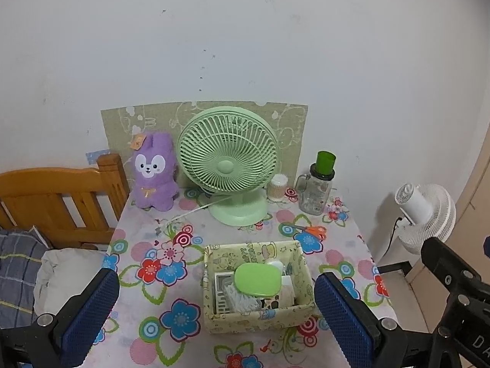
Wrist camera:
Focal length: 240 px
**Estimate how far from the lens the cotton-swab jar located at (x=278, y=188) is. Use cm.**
67.8cm

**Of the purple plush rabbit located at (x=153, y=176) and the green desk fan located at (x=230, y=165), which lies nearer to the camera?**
The green desk fan

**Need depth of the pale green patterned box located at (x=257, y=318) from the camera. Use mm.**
350mm

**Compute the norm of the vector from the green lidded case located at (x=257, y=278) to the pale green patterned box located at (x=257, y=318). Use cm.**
9.5cm

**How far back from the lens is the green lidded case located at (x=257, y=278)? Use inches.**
17.0in

